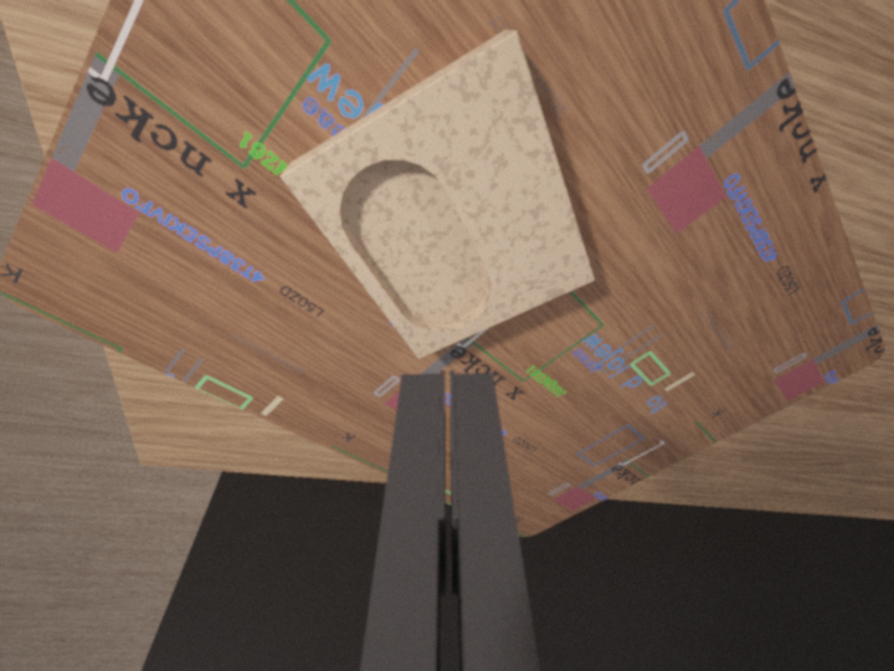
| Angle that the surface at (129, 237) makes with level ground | 0 degrees |
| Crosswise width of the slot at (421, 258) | 5.2 cm |
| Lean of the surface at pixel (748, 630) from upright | 0 degrees |
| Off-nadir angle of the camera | 38 degrees |
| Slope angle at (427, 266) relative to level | 0 degrees |
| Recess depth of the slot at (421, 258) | 1.0 cm |
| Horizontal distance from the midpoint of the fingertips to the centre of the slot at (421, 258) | 2.4 cm |
